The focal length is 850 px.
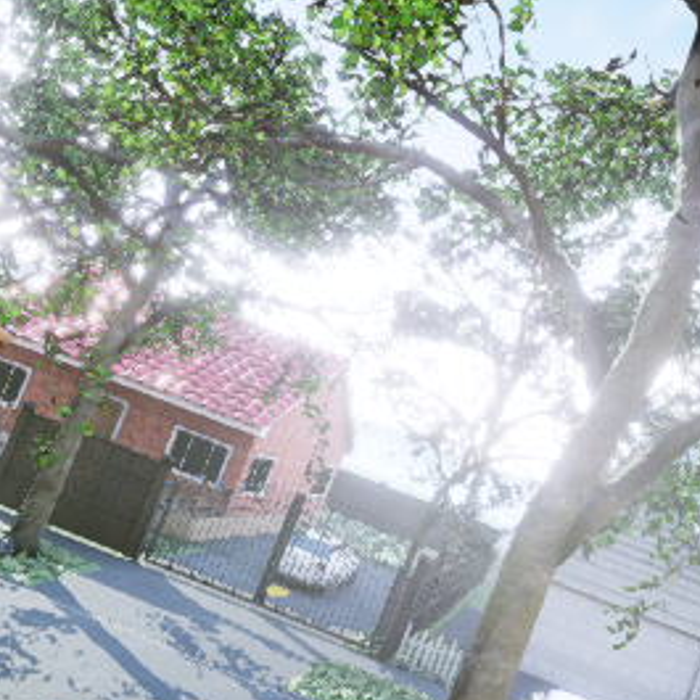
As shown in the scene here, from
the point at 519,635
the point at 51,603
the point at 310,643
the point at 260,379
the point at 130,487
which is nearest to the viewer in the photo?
the point at 519,635

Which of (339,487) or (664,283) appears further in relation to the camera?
(339,487)

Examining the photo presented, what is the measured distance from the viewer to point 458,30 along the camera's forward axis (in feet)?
23.9

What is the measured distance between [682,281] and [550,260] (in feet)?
5.51

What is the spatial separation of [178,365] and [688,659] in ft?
60.2

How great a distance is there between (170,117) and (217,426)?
18.4 meters

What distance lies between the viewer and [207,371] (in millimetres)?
29368

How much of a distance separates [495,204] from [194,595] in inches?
559

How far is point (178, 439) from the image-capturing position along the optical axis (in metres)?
28.2

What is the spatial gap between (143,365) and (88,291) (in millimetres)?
18609

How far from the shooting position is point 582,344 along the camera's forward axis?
7.56 meters

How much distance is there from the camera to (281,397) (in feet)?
94.0

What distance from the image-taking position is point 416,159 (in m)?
10.4

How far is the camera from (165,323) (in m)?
23.7

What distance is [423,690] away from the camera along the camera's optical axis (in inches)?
728

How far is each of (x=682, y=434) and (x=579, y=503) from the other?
113 cm

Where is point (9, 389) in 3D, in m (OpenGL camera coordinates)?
(-10.29, -1.41, -29.96)

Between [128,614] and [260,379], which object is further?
[260,379]

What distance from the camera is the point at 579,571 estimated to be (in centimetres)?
2065

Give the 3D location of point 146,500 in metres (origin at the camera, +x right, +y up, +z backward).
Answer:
(-4.66, -3.73, -21.95)

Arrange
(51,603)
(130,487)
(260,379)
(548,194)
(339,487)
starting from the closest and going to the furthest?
(548,194), (51,603), (130,487), (260,379), (339,487)

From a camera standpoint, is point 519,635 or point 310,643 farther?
point 310,643

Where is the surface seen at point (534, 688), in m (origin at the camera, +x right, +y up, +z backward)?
(4.56, -8.36, -19.84)
